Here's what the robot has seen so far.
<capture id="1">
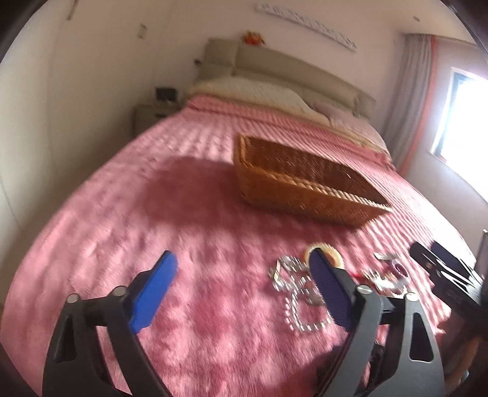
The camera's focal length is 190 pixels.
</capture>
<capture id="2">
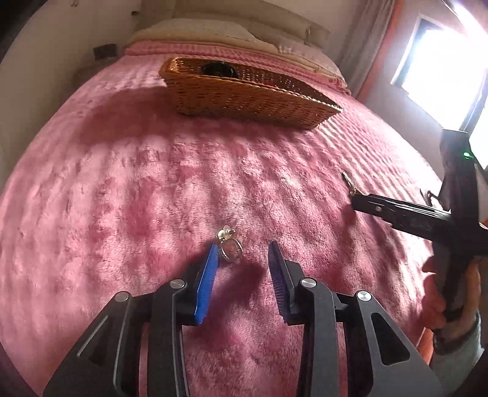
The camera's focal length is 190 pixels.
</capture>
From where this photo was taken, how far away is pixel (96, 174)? 12.8 cm
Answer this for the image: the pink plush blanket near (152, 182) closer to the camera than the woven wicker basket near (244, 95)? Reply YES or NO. YES
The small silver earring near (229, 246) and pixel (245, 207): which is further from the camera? pixel (245, 207)
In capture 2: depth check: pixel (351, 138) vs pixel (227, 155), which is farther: pixel (351, 138)
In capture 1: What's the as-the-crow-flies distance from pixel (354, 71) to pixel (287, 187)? 224.2 cm
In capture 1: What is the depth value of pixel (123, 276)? 13.1 cm
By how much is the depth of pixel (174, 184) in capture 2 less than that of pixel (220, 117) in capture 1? 60.8 cm
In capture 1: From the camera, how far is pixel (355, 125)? 121.4 cm
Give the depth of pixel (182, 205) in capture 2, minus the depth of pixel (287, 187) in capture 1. -8.6 cm
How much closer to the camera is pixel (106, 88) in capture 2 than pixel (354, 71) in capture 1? 120.1 cm
